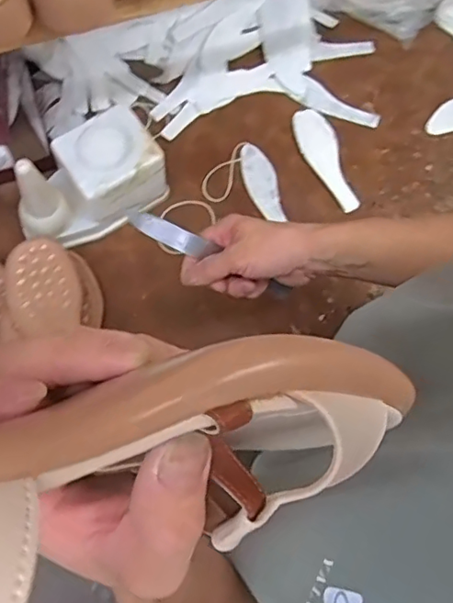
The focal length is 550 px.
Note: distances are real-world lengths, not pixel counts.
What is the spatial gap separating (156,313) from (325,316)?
0.226 m

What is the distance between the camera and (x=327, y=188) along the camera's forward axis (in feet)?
2.598

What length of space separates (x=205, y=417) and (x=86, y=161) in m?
0.569

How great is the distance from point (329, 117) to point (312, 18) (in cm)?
17.4

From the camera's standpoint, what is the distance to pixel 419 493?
252 mm

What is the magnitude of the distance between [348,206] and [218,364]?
2.201ft

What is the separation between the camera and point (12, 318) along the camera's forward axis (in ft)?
2.168

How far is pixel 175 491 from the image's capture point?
0.164 metres

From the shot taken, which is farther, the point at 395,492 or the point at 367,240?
the point at 367,240

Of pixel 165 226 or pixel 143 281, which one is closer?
pixel 165 226

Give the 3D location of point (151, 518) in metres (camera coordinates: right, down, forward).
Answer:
(-0.023, 0.064, 0.166)

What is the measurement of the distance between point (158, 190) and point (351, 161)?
286 millimetres

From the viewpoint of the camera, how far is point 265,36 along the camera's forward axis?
0.862m

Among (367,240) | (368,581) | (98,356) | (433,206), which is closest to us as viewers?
(98,356)

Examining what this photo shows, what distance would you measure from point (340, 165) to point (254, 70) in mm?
196

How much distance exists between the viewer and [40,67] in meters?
0.778

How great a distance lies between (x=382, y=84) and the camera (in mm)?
852

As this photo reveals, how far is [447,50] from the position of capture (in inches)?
34.62

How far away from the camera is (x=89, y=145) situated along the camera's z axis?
657 millimetres

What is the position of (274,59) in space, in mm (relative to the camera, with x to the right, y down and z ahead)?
(71, -370, 829)

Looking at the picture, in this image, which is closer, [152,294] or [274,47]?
[152,294]

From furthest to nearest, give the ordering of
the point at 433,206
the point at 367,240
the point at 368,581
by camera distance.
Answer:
the point at 433,206
the point at 367,240
the point at 368,581

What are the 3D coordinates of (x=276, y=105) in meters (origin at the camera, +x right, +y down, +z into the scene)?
(0.073, -0.298, 0.827)
